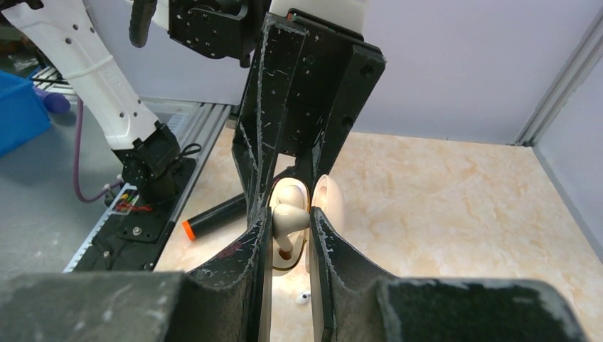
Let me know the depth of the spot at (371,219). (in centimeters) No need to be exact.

Around 54 cm

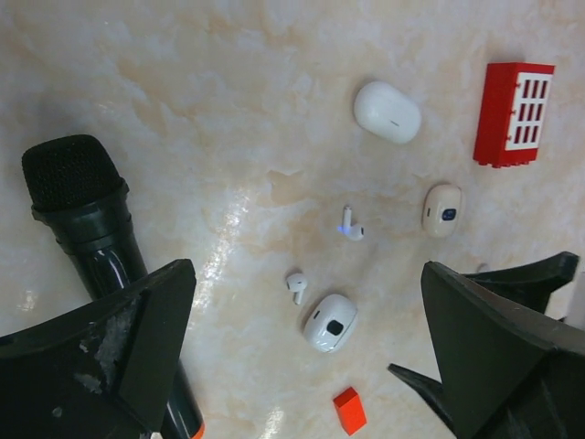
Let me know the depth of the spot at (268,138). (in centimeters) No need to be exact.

Around 30 cm

